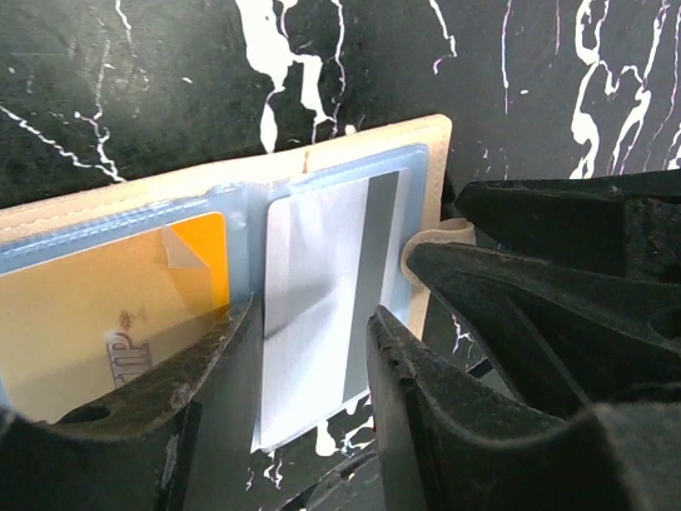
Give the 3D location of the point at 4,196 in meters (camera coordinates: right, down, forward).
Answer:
(-0.066, -0.012, 0.103)

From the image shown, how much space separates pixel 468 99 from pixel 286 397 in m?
0.116

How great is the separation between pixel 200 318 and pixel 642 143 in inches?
9.58

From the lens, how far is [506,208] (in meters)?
0.182

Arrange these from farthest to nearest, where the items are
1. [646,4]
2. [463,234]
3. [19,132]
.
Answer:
1. [646,4]
2. [463,234]
3. [19,132]

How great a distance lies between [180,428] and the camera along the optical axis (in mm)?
65

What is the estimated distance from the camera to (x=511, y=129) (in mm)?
200

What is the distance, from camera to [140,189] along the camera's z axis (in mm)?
119

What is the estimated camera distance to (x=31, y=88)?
98mm

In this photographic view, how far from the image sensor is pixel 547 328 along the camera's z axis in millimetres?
150

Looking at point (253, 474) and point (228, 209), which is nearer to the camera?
point (228, 209)

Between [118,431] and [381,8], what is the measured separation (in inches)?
4.74

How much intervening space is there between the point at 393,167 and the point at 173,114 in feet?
0.237

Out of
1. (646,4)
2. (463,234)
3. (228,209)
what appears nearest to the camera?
(228,209)

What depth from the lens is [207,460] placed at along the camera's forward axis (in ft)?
0.268

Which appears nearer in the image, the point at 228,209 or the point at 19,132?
the point at 19,132

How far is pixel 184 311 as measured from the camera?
138 millimetres

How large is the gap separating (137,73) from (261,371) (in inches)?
3.70

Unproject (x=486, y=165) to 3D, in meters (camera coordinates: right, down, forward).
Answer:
(0.053, -0.033, 0.201)

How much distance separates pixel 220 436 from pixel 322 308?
0.277 ft

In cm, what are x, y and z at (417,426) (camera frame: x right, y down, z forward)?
(1.0, 2.3, 7.5)

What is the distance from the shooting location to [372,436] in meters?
0.236
